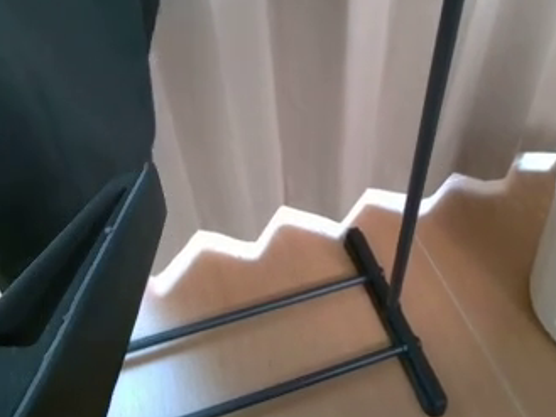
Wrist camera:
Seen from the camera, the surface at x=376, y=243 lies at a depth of 1165mm.
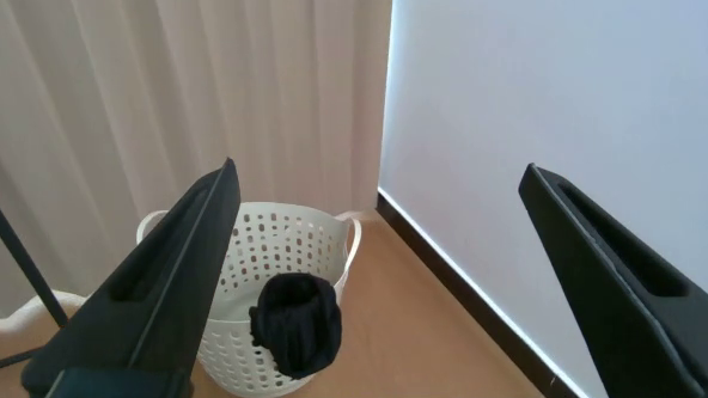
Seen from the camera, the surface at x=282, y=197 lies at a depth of 1319mm.
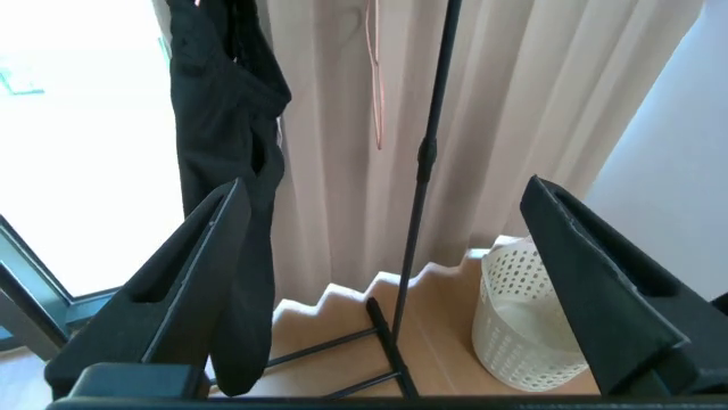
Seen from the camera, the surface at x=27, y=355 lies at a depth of 1219mm.
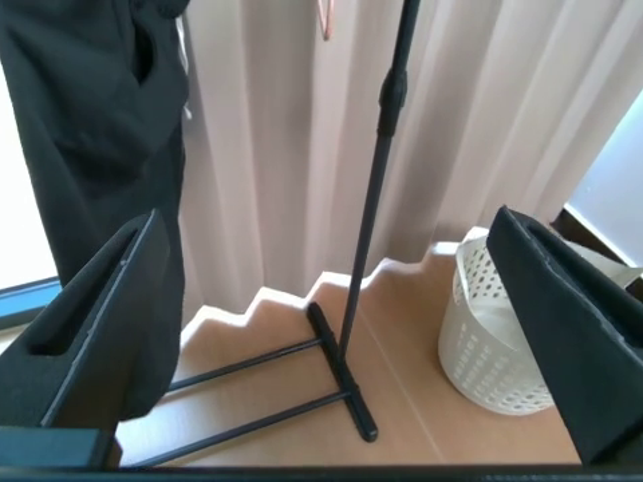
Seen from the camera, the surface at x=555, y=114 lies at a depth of 1172mm.
